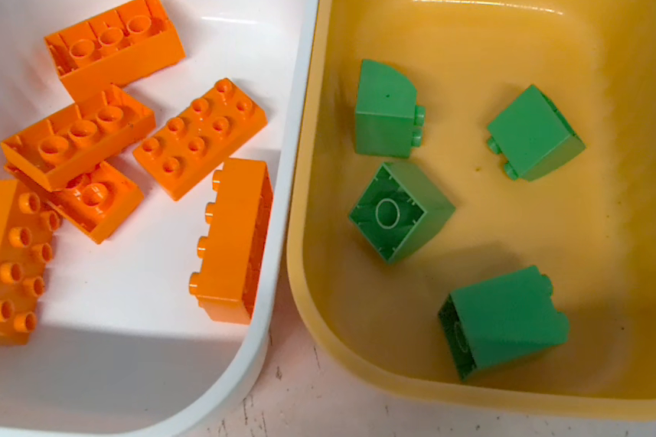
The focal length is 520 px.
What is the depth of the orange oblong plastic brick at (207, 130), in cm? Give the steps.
Physical span ≈ 6.1 cm
Opposite edges: (153, 177), (247, 97)
Span in pixels = √((247 - 153)² + (177 - 97)²) = 123 px
Depth = focal length · physical span / span in pixels = 520 · 6.1 / 123 = 25.8 cm
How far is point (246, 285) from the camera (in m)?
0.216
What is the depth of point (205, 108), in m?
0.266
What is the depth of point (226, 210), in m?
0.226
